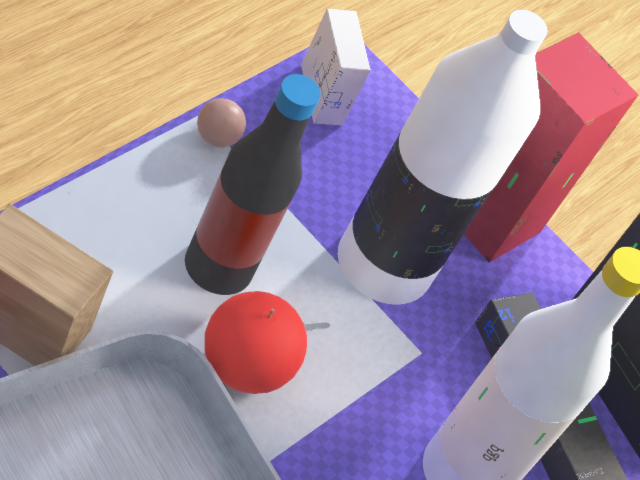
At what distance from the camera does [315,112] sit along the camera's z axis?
1516 mm

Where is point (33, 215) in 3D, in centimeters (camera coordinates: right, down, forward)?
(-23.6, -2.0, 136.3)

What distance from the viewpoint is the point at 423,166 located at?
4.249ft

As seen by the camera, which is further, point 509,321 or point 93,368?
point 509,321

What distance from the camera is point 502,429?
1235 mm

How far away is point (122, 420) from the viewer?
127.5 centimetres

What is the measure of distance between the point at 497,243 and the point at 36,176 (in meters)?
1.269

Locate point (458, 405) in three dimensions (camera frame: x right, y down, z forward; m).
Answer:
(0.108, 0.129, 1.294)

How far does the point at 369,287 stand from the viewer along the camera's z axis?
55.67 inches

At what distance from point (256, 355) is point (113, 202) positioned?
213mm

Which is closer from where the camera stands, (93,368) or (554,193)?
(93,368)

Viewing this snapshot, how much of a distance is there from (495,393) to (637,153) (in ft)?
6.200

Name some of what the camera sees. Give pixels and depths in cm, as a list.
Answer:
- box (553,144): 137.0 cm

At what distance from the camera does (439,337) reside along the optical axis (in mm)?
1422

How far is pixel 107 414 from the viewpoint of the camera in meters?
1.273

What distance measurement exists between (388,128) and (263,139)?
318 millimetres

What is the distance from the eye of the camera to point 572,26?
10.463 ft

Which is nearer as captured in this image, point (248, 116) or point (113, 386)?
point (113, 386)
